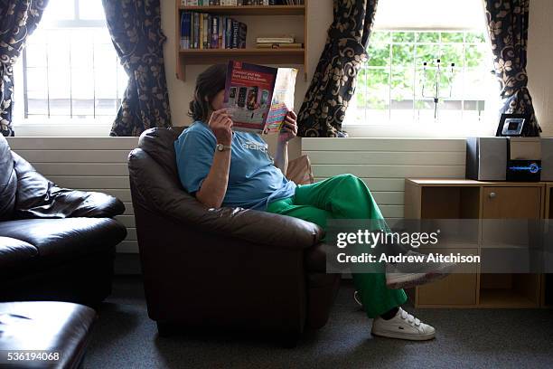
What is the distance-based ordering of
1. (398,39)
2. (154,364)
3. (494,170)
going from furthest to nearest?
(398,39) > (494,170) > (154,364)

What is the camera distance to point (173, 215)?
77.0 inches

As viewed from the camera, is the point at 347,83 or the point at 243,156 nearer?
the point at 243,156

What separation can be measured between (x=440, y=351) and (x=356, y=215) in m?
0.59

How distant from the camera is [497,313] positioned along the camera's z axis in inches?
102

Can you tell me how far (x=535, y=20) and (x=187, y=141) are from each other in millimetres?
2364

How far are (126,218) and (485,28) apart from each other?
2.39 m

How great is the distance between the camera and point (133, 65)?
128 inches

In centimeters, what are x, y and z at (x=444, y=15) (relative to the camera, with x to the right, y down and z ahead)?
(104, -105, 338)

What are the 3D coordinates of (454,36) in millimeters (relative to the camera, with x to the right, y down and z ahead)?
(1130, -936, 3445)

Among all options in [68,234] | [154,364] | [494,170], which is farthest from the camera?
[494,170]

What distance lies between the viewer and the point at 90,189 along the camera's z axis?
313cm

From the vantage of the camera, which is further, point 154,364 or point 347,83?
point 347,83

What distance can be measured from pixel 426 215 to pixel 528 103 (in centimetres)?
87

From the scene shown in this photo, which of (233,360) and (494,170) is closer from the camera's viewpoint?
(233,360)

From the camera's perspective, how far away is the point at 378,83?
11.5ft

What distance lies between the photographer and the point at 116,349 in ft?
6.61

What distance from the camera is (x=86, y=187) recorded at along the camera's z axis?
3135 millimetres

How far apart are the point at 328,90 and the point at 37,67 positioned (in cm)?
193

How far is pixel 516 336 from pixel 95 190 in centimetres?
230

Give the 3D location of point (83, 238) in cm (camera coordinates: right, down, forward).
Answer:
(-81, 23, 229)

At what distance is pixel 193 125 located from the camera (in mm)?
2162

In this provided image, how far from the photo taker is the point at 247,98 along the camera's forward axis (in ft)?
6.47
